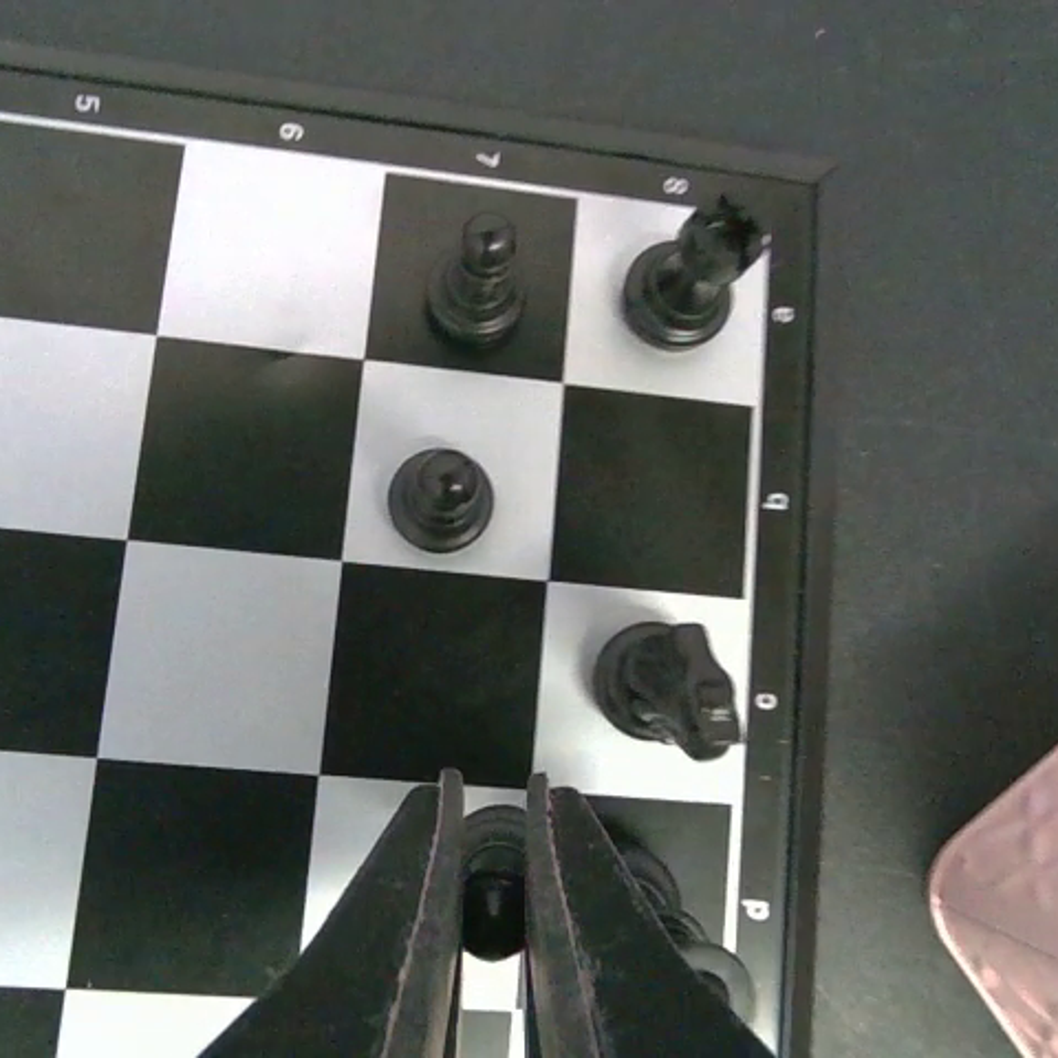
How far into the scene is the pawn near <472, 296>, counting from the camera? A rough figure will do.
5 inches, roughly.
